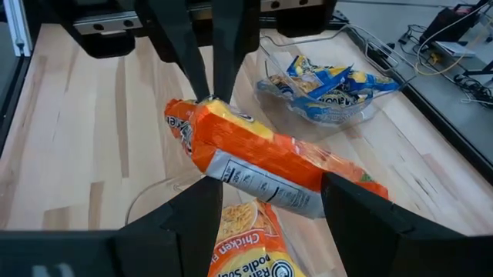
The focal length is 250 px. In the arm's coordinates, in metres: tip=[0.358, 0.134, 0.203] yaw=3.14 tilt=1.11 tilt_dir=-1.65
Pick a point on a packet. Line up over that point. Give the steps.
Packet: pixel (273, 165)
Where the gripper would land: (274, 180)
Error right in the picture ≈ -0.002 m
Error up in the picture ≈ 0.001 m
Picture right, in the arm's axes = (cos(yaw), sin(yaw)) = (cos(3.14), sin(3.14)) = (-1.000, 0.002)
Picture up, in the arm's axes = (-sin(yaw), cos(yaw)) = (-0.002, -1.000)
Move = error right × picture right + error up × picture up = -0.002 × (-1.000, 0.002) + 0.001 × (-0.002, -1.000) = (0.002, -0.001) m
Target = tip + move = (0.358, 0.134) + (0.002, -0.001) = (0.360, 0.133) m
Distance to move = √(0.002² + (-0.001)²) = 0.002 m
Lined up to begin with (within 0.02 m)? 0.002 < 0.02, so yes
